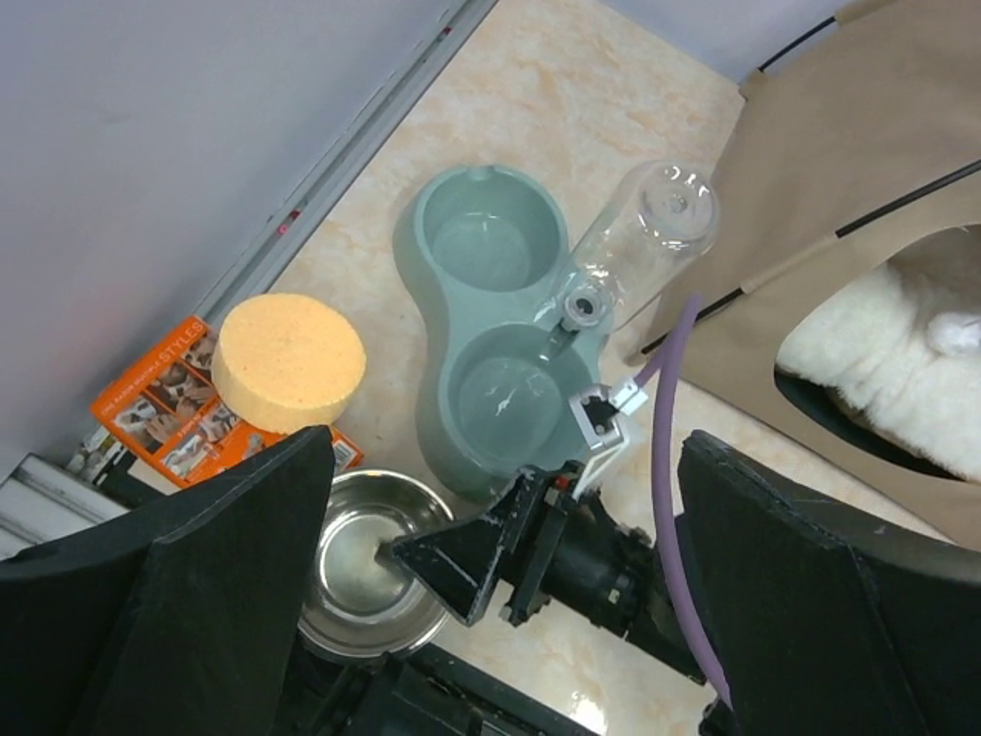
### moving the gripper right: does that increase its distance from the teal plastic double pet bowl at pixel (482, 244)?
Yes.

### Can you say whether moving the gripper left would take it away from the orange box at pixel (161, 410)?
No.

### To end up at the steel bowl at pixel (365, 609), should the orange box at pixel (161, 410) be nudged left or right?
right

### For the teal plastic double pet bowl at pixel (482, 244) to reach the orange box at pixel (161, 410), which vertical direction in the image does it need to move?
down

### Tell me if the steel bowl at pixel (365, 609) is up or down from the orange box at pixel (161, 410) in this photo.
down

